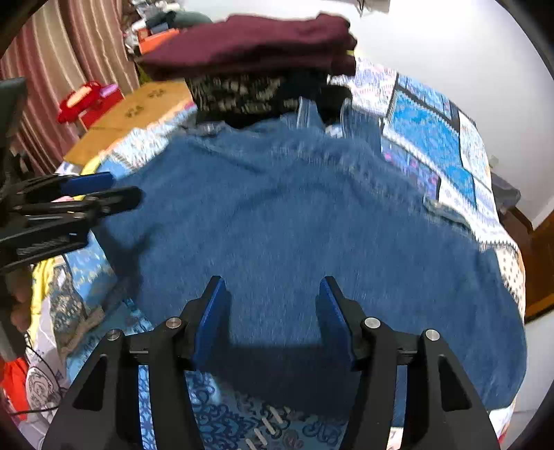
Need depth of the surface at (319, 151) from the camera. 7.6 inches, roughly.
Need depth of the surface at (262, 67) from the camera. 7.8 inches, roughly.
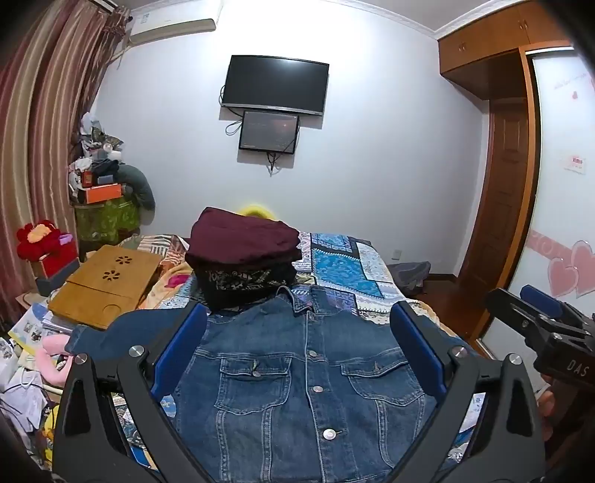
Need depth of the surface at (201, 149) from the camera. 58.3 inches, roughly.
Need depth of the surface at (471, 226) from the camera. 72.7 inches, roughly.
